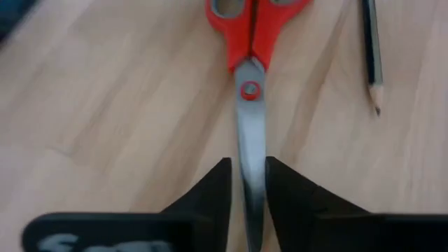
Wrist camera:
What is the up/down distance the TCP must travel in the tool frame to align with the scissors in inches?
2.5 up
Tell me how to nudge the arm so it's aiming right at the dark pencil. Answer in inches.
3.1 right, 2.5 up
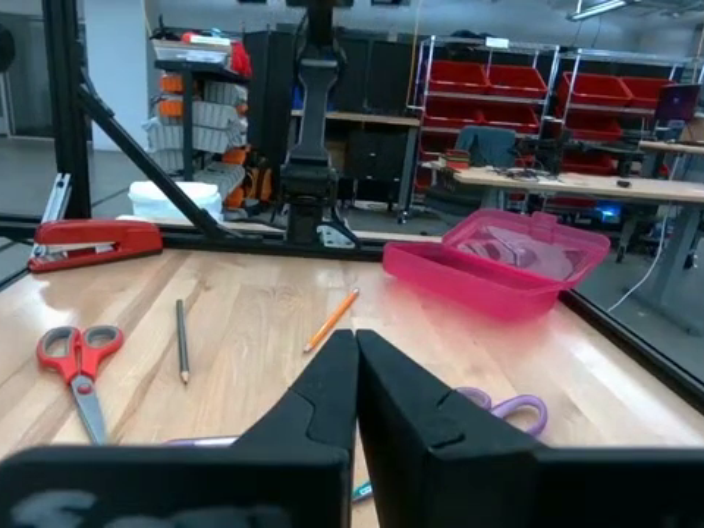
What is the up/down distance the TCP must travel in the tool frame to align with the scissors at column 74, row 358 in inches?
6.6 down
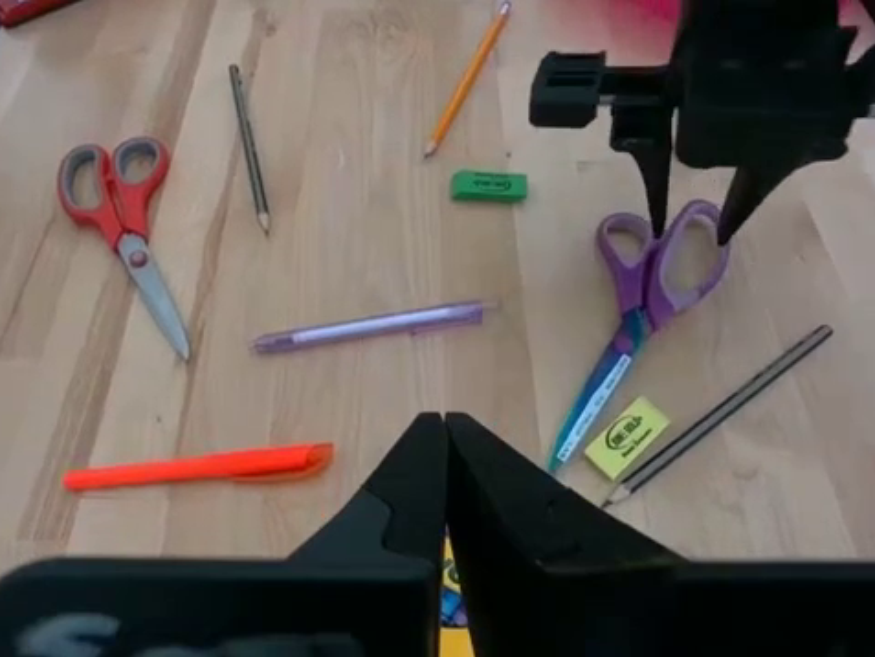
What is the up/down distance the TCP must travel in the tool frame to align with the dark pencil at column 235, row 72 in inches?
3.3 up
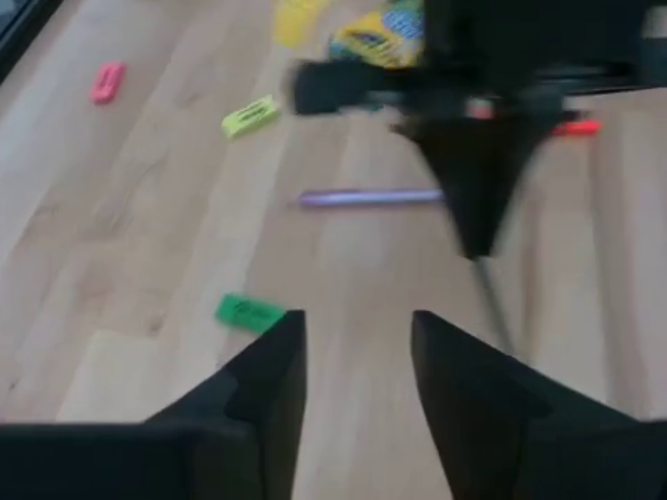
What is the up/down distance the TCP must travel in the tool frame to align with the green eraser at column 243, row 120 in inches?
1.3 up
